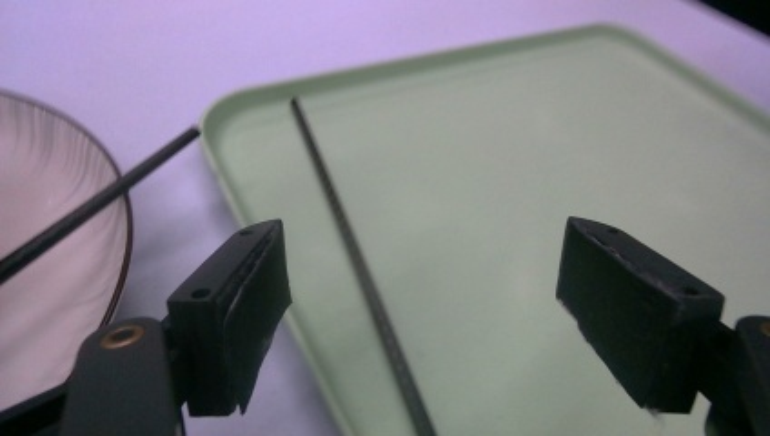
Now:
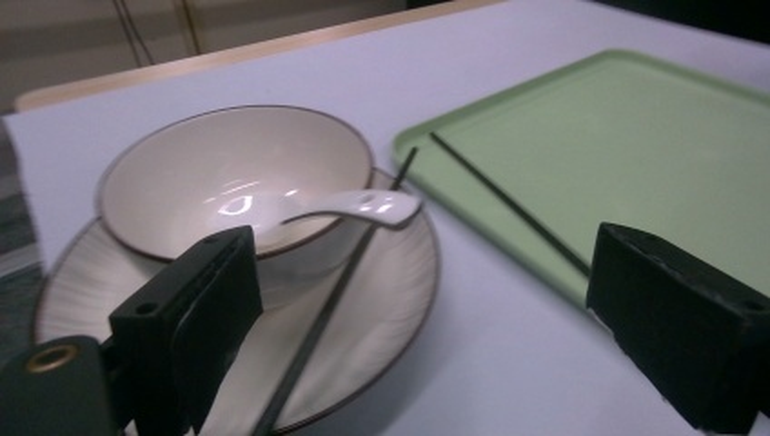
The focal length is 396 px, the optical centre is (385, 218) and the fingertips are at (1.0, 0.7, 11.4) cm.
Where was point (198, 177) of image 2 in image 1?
out of view
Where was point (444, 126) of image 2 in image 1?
[316, 93]
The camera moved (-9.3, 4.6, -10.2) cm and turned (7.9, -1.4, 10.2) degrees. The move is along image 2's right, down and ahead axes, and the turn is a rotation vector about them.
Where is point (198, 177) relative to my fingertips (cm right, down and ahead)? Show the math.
In image 1: out of view, so can't triangulate
Depth by eye ≈ 20.9 cm
Right of the camera = (x - centre x) * depth / focal length = (198 - 385) * 20.9 / 396 = -9.9 cm
Down from the camera = (y - centre y) * depth / focal length = (177 - 218) * 20.9 / 396 = -2.2 cm
Offset = (right, down, depth) - fingertips = (-9.9, -2.2, 20.9) - (1.0, 0.7, 11.4) = (-10.9, -2.9, 9.5) cm
Between the fingers? no
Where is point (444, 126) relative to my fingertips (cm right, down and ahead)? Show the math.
In image 1: (316, 93)
Lens distortion: small
Without the rotation = (316, 93) rotated by (-7.9, 1.4, -10.2) degrees = (312, 164)
Parallax in x = 312 - 444 = -132 px
Pixels from centre = 312 - 385 = -73 px
Depth = (focal length * move right - pixels from centre * move ahead) / parallax = (396 * (-9.3) - (-73) * (-10.2)) / (-132) = (-3682.8 - 744.6) / (-132) = -4427.4 / (-132) = 33.5 cm
Right of the camera = (x - centre x) * depth / focal length = (444 - 385) * 33.5 / 396 = 5.0 cm
Down from the camera = (y - centre y) * depth / focal length = (126 - 218) * 33.5 / 396 = -7.8 cm
Offset = (right, down, depth) - fingertips = (5.0, -7.8, 33.5) - (1.0, 0.7, 11.4) = (4.0, -8.5, 22.1) cm
Between the fingers? no
